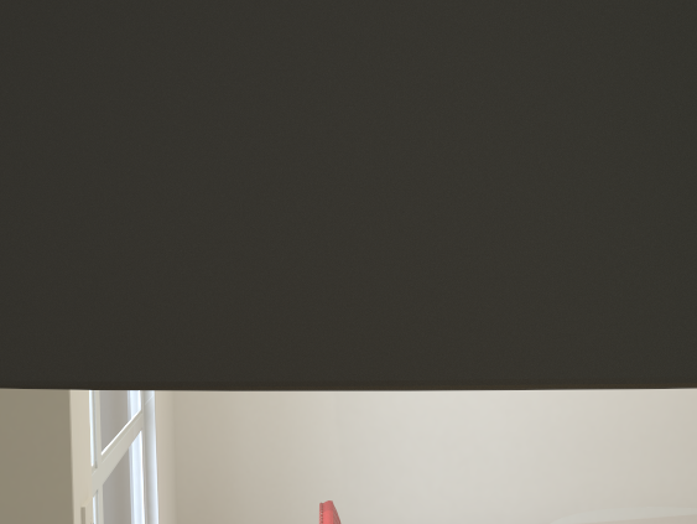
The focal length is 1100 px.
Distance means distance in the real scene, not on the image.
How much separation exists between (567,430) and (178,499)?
279cm

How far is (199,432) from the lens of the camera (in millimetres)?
7585

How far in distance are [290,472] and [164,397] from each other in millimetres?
1614

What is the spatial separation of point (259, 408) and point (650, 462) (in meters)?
2.89

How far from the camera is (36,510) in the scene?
71.2 inches

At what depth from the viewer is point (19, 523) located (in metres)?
1.81

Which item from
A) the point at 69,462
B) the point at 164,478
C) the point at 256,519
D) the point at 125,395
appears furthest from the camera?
the point at 256,519

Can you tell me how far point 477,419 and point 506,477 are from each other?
0.47m

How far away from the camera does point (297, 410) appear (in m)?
7.66

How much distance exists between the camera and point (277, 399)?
7.65 meters

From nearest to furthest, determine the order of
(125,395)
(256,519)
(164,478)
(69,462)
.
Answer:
(69,462) → (125,395) → (164,478) → (256,519)

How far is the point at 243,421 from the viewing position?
7620 millimetres

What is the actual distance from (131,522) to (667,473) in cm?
462

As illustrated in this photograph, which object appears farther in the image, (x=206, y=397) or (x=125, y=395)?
(x=206, y=397)

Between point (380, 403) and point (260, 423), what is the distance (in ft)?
2.78

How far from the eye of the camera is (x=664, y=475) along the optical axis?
795 centimetres

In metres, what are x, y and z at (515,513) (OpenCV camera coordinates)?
(1.20, 1.81, 7.80)

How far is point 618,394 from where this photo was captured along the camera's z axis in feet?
26.0

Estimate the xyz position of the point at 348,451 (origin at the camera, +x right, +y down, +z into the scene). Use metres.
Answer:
(0.00, 1.33, 7.69)

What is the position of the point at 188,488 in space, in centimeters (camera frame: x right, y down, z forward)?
(-108, 155, 756)

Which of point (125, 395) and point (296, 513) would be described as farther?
point (296, 513)

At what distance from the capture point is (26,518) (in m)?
1.81
